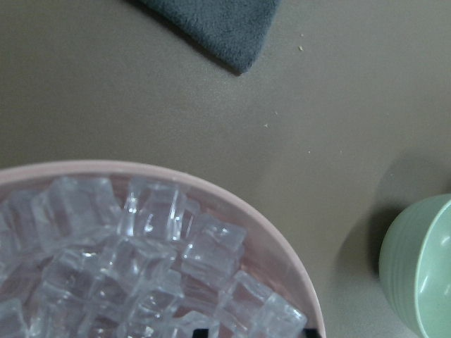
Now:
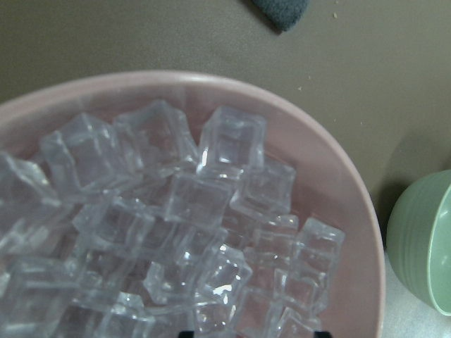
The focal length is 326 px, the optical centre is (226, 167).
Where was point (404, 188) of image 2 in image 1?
[397, 212]
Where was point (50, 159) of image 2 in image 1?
out of view
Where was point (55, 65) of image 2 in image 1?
[7, 135]
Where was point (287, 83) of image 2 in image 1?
[251, 121]
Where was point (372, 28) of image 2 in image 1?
[345, 54]
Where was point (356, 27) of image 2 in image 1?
[327, 56]
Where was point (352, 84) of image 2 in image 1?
[327, 114]
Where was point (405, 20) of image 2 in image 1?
[385, 41]
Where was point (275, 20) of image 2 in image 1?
[230, 64]
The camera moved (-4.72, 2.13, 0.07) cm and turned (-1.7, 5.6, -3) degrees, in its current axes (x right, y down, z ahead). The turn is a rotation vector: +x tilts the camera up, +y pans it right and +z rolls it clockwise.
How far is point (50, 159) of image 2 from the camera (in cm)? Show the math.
Same point in image 1: out of view, so can't triangulate
Depth ≈ 11.7 cm
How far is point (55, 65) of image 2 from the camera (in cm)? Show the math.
Same point in image 1: (7, 135)
Lens distortion: small
Corrected for the turn = (7, 135) rotated by (1.7, -5.6, 3) degrees = (-41, 109)
Disparity in x = -41 - 55 = -96 px
Pixels from centre = -41 - 226 = -267 px
Depth = (focal length · move right - pixels from centre · move ahead) / disparity = (326 · (-4.72) - (-267) · 0.07) / (-96) = (-1538.72 - (-18.69)) / (-96) = -1520.03 / (-96) = 15.8 cm
